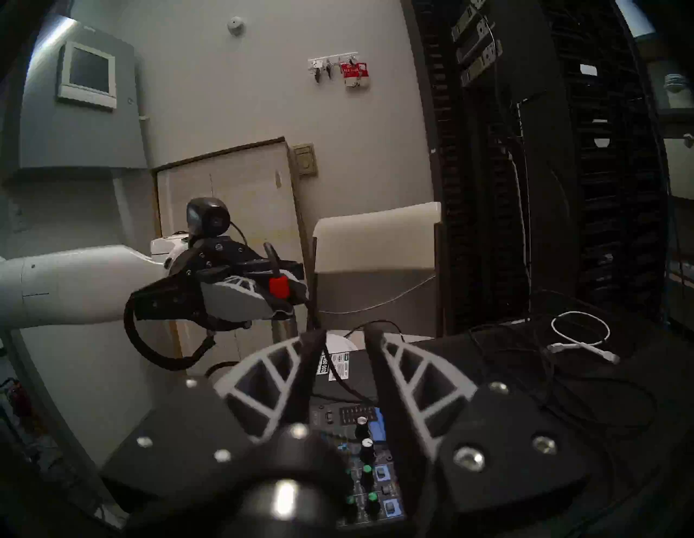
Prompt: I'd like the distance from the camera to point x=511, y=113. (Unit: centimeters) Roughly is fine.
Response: 97 centimeters.

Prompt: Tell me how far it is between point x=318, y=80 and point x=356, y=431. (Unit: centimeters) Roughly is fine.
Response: 123 centimeters.

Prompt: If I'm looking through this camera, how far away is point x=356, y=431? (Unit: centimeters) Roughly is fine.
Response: 24 centimeters.

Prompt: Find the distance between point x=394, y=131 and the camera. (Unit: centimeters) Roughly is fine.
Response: 109 centimeters.

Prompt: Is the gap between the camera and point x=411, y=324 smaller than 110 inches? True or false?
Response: True.

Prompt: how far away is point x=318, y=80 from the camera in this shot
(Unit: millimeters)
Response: 1035 millimeters.

